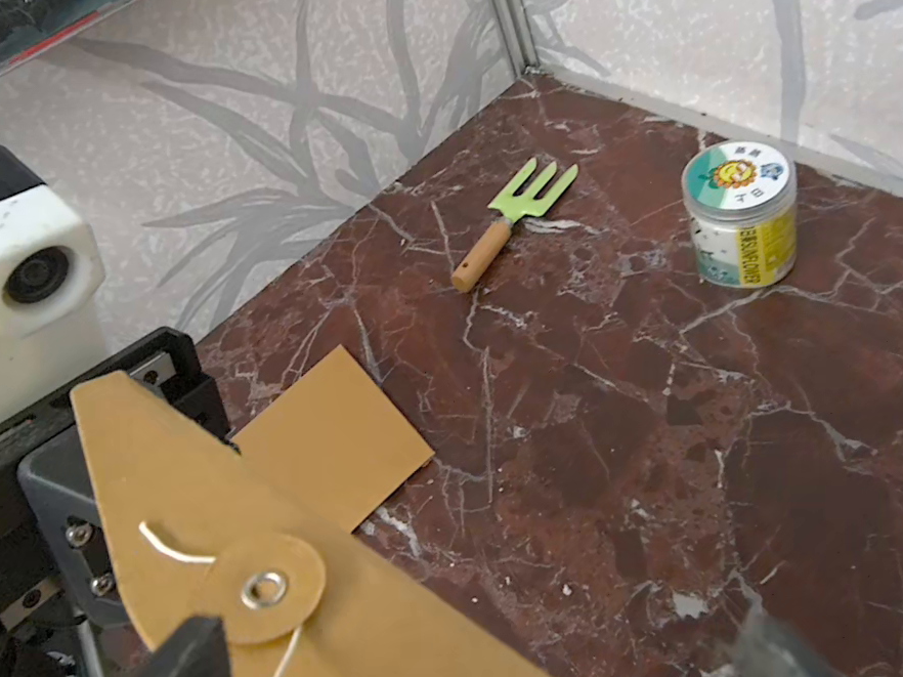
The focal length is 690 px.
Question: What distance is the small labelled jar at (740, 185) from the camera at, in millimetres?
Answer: 536 mm.

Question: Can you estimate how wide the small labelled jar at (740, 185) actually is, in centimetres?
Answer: 7.7 cm.

